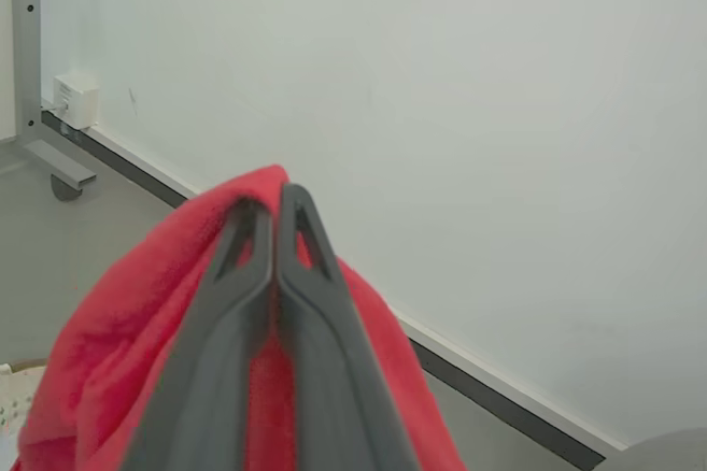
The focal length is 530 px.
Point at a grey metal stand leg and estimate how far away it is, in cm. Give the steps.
Position in the image: (71, 175)
Endpoints: (11, 6), (68, 200)
Apparent size = sqrt((68 - 11)^2 + (200 - 6)^2) = 202 px
Actual size: about 34.7 cm
Distance from the camera = focal length * actual size / apparent size = 530 * 34.7 / 202 = 91.0 cm
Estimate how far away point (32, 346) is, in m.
0.707
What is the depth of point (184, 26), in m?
0.885
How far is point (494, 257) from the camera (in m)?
0.699
